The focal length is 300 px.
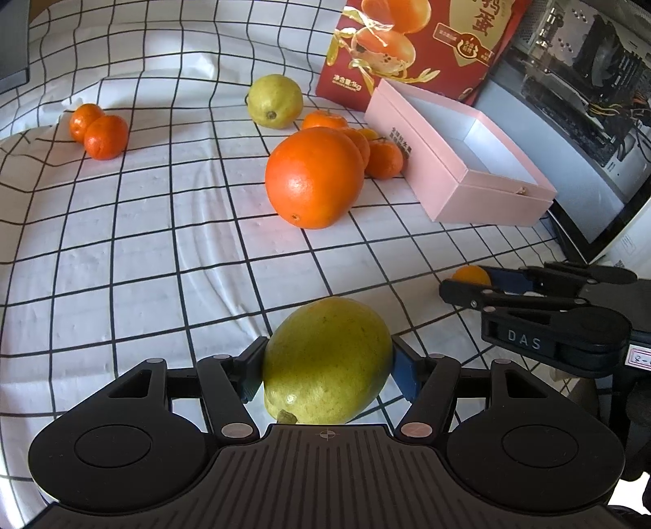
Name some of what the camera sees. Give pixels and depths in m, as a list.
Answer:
- white checked cloth [143, 244]: 0.181 m
- large orange [313, 177]: 0.184 m
- red printed carton [407, 49]: 0.309 m

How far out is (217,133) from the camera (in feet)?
0.903

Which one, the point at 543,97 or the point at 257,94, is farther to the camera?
the point at 543,97

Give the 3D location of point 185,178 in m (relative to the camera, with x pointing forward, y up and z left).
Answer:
(0.227, 0.074, 0.117)

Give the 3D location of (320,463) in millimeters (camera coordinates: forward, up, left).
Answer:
(50, -38, 1)

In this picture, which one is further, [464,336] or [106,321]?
[464,336]

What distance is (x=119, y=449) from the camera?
0.045 metres

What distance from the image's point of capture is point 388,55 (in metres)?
0.317

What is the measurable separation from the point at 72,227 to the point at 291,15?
37.5cm

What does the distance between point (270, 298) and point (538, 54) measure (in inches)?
24.18

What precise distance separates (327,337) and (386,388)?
0.078 meters

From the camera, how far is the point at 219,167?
0.246 metres

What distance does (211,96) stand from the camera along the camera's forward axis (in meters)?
0.298

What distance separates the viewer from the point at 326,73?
361mm

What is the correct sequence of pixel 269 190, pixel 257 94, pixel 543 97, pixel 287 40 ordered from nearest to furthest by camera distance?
pixel 269 190, pixel 257 94, pixel 287 40, pixel 543 97

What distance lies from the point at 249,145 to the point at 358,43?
0.692 feet

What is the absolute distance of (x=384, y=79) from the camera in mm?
325

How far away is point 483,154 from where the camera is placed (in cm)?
40.7
